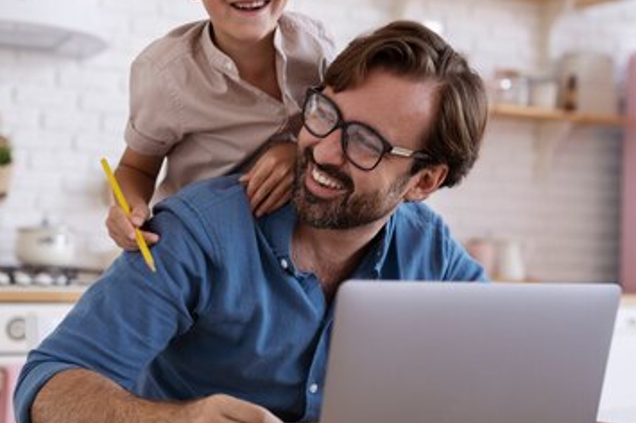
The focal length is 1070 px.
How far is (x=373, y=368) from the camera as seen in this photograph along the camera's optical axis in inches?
41.1

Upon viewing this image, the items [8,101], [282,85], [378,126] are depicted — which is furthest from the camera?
[8,101]

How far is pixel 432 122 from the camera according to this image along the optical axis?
1653mm

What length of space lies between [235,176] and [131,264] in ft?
0.95

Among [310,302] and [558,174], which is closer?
[310,302]

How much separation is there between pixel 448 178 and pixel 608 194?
325 cm

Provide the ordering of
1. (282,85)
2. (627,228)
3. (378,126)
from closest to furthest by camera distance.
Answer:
1. (378,126)
2. (282,85)
3. (627,228)

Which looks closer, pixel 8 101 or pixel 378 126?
pixel 378 126

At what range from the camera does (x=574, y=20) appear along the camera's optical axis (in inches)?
187

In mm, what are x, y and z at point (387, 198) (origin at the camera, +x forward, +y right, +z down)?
(1651, 107, -21)

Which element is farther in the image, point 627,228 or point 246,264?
point 627,228

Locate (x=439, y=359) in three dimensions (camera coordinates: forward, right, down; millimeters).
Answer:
(1080, 122, 149)

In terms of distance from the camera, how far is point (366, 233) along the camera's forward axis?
5.82ft

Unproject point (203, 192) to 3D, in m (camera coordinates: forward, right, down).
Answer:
(1.69, -0.18, -0.03)

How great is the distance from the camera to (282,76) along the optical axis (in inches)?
75.5

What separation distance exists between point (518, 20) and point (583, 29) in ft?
1.10

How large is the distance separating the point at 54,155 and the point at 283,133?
2058 mm

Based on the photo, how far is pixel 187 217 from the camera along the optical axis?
163 centimetres

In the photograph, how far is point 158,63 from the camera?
1.94m

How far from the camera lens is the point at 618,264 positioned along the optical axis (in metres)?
4.86

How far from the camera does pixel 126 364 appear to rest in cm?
153

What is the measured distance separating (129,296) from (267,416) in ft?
1.42

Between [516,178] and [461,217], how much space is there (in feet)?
1.09
